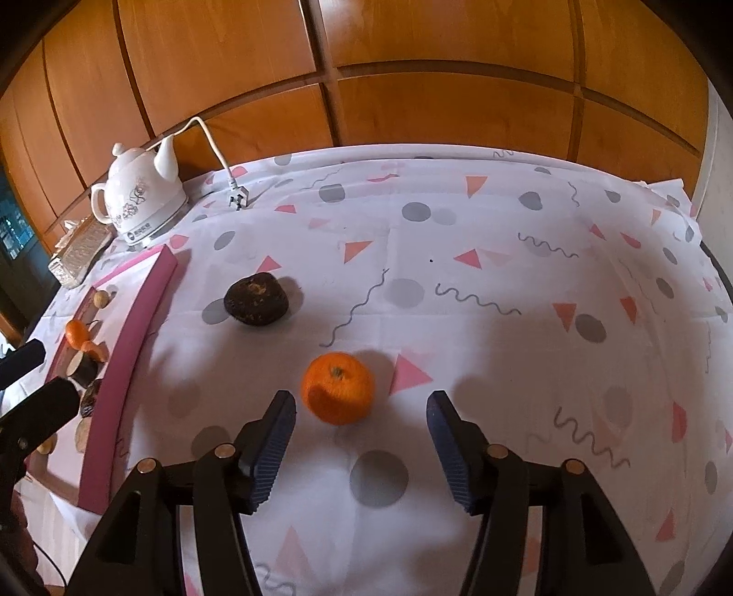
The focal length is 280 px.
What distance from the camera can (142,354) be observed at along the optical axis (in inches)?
8.06

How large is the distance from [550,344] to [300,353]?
0.572 ft

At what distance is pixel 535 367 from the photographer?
0.510 feet

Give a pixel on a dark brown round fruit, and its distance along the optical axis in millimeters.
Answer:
[257,299], 192 millimeters

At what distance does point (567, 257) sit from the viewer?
0.214 m

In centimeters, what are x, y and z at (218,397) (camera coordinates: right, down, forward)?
(-9.6, 5.3, 16.9)

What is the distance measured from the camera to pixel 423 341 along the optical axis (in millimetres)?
181

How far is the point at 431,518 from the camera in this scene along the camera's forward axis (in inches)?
4.37

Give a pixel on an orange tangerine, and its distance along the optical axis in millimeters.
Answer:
(338, 393), 133 millimeters

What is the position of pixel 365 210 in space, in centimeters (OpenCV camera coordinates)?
(0.6, -11.9, 29.1)

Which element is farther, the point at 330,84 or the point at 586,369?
the point at 330,84

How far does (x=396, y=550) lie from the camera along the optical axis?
102 mm

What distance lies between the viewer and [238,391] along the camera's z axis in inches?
6.75

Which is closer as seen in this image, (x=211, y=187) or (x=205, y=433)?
(x=205, y=433)

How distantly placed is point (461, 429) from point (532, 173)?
0.389m

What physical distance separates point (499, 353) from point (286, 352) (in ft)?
0.468

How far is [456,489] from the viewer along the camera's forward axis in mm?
73

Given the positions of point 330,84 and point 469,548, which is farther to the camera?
point 330,84

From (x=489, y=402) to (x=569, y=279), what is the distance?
0.483 feet
